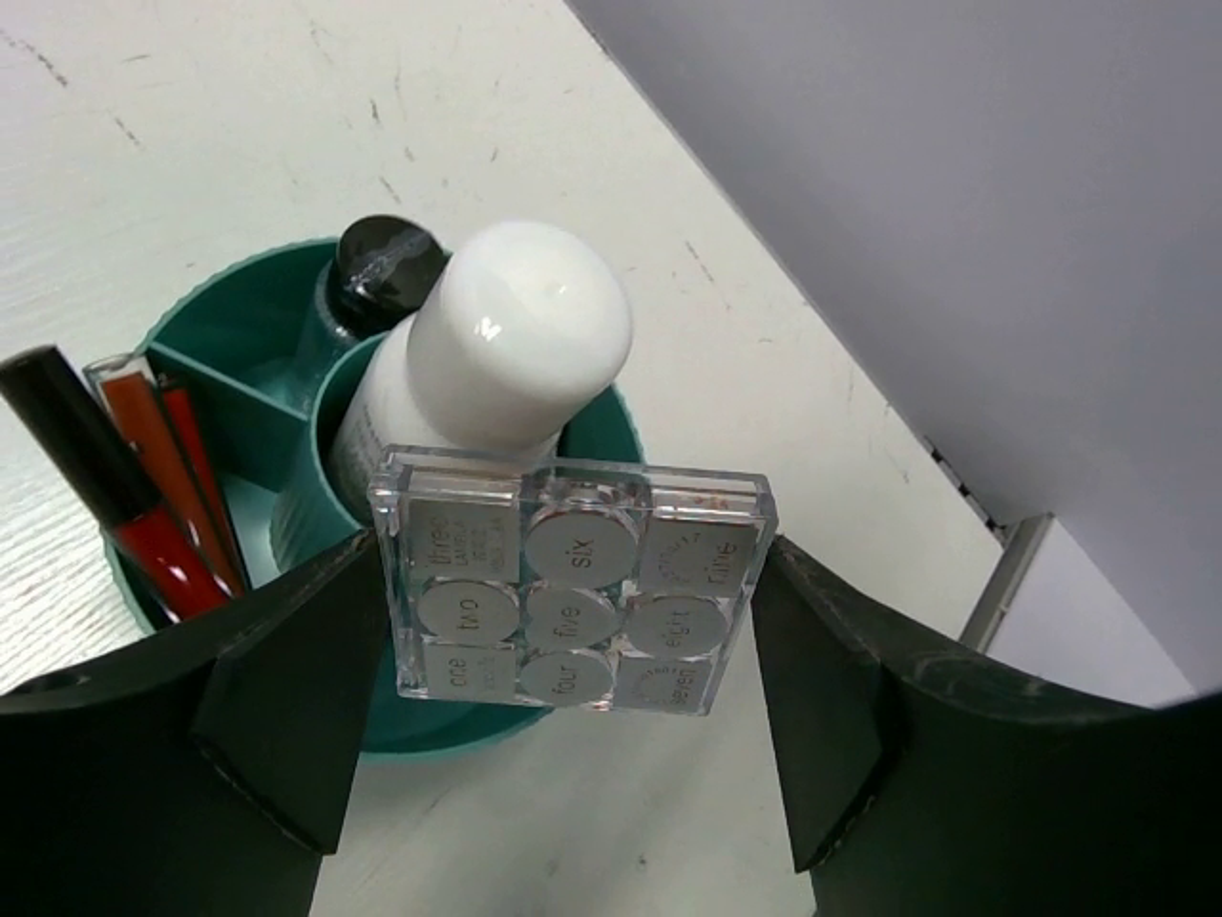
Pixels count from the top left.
Which side of the image would the teal round divided tub seen at (226, 339) move toward on its way to the white bottle seen at (520, 335), the left or the right? right
what's the camera-frame offset from the square palette seen at (558, 581) to the teal round divided tub seen at (226, 339) (left/right, up/down, forward/back)? 10.3 cm to the left, 5.9 cm up and 8.3 cm forward
Can you confirm whether the square palette seen at (558, 581) is narrower than 4 cm? Reply YES or NO. NO
Which direction in the image, down or up, should the square palette seen at (558, 581) be moved toward the white bottle seen at (520, 335)? up
To end up at the white bottle seen at (520, 335), does the teal round divided tub seen at (226, 339) have to move farther from the camera or closer to it? closer
